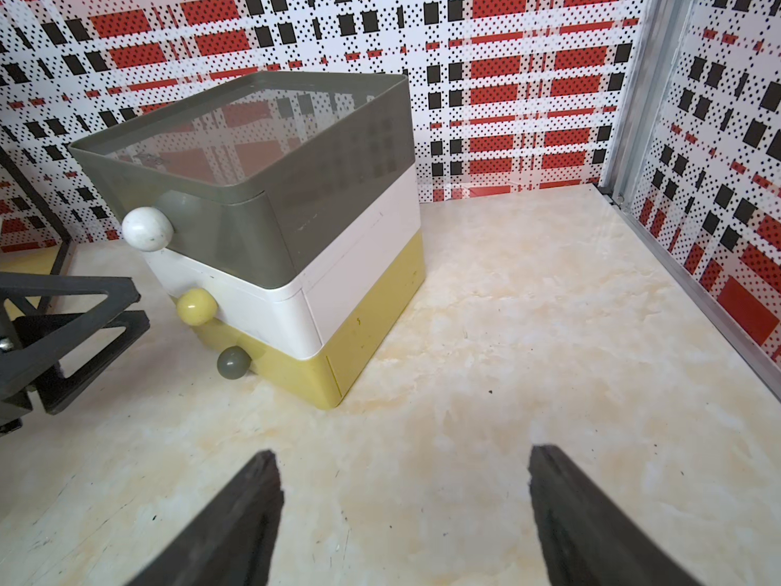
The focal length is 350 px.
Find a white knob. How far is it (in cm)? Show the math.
Position in the image: (147, 232)
Opposite edges: (147, 207), (147, 251)
Span in pixels = 251 - 207 = 44 px
Physical span ~ 2.8 cm
Depth = focal length * physical span / span in pixels = 350 * 2.8 / 44 = 22.3 cm
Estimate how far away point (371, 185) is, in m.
0.30
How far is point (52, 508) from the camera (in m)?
0.30
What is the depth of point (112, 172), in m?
0.25
